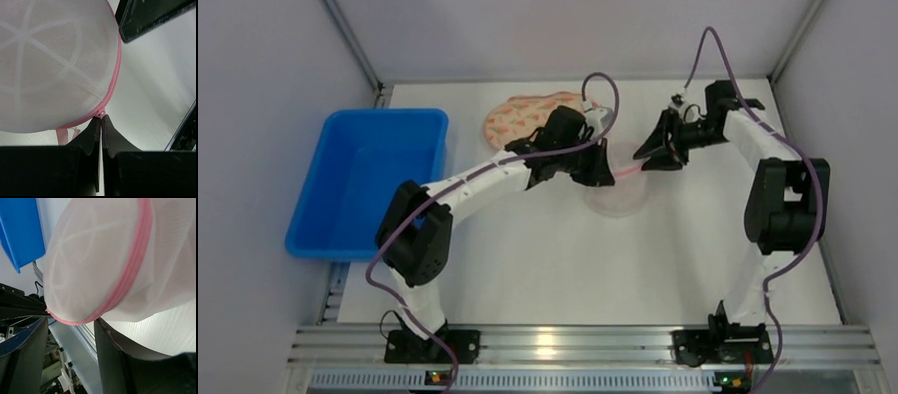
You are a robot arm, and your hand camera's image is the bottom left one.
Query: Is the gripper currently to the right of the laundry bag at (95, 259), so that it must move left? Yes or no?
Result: no
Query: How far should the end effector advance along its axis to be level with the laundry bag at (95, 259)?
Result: 2.7 centimeters
